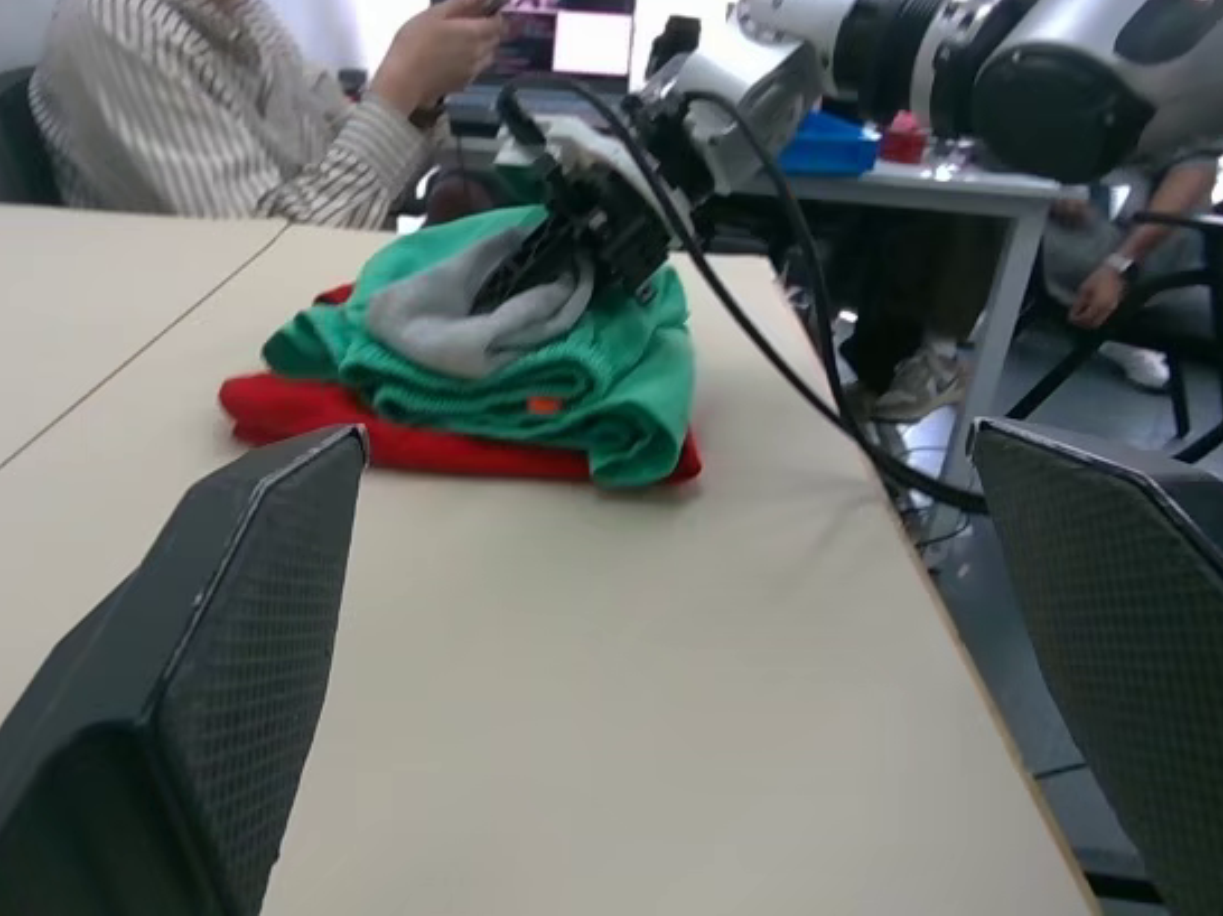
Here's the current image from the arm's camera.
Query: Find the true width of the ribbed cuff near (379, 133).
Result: Just about 0.084m.
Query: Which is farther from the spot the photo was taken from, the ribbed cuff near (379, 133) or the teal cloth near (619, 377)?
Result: The ribbed cuff, by depth.
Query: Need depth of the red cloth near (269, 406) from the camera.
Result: Close to 0.408m.
